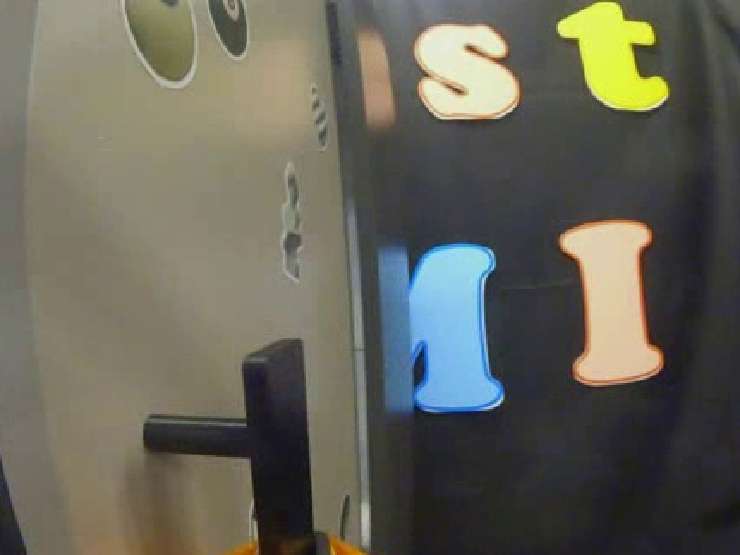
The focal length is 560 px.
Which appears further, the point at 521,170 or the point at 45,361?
the point at 521,170

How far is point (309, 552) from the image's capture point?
0.382 feet

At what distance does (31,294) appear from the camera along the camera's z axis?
0.081m

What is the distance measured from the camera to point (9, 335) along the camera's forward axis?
80mm

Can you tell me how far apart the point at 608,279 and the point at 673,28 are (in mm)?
655

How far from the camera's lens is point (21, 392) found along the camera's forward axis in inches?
3.16

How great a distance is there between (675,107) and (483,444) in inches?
32.45

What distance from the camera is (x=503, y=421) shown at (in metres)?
0.916

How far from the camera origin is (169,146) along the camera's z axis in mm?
134

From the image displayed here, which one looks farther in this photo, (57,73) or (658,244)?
(658,244)

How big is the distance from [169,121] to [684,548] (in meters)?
1.125

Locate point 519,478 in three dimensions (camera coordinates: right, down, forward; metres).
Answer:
(0.280, 0.403, 0.913)

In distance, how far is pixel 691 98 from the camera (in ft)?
3.057

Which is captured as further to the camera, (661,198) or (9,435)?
(661,198)

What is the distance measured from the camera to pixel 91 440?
0.092 metres

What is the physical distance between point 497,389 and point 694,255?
46.9 cm

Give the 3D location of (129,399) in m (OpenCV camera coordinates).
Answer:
(-0.051, 0.029, 0.107)

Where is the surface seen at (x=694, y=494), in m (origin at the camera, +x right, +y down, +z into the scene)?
(0.612, 0.425, 0.814)

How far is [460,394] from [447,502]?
228 mm

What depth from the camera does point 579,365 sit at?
91.8 cm

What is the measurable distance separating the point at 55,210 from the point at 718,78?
119.4cm
